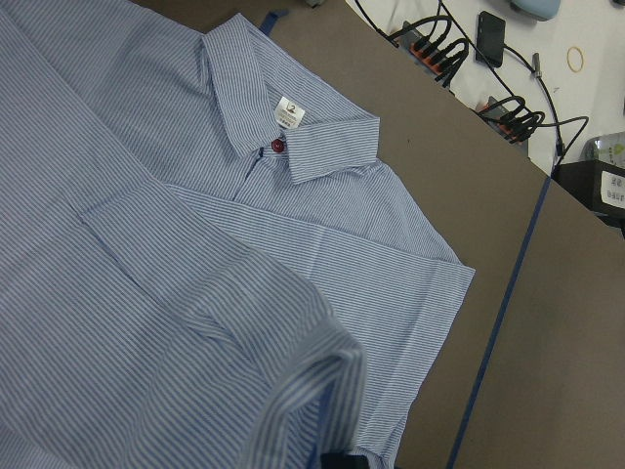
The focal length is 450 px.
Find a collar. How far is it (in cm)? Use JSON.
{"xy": [337, 141], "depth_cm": 43.3}
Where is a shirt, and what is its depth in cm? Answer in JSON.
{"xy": [161, 346], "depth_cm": 31.2}
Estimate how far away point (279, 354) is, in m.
0.265
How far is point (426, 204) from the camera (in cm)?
49.7
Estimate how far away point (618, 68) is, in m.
0.848
